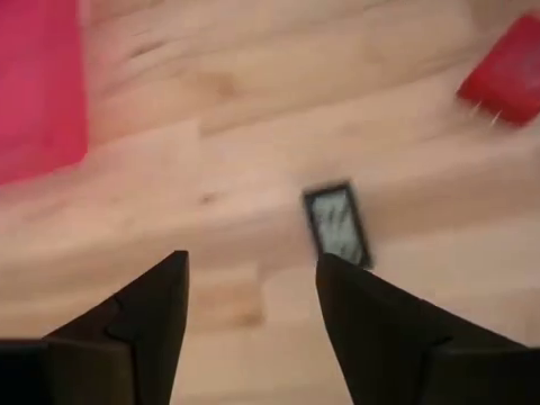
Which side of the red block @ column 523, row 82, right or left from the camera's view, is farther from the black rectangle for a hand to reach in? right
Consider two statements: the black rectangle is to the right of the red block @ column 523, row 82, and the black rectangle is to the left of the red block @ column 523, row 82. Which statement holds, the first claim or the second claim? the second claim
